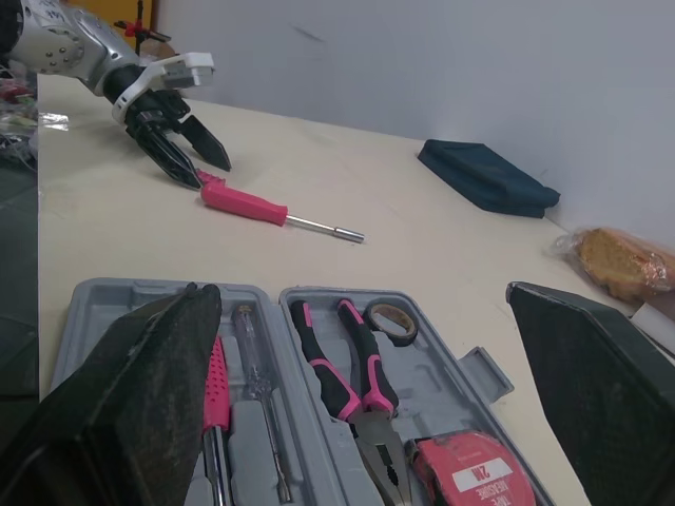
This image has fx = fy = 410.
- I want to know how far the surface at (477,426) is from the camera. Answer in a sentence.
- I'd say 27.8 centimeters.
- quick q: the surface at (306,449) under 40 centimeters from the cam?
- yes
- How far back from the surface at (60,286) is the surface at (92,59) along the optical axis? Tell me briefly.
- About 15.2 centimeters further away.
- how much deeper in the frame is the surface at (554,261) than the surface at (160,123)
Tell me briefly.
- Approximately 19.3 centimeters.
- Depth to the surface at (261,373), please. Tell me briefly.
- Maybe 25.1 centimeters.
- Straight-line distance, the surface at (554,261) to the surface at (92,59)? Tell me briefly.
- Roughly 65.3 centimeters.
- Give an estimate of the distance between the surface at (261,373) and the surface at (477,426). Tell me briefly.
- Looks like 14.9 centimeters.
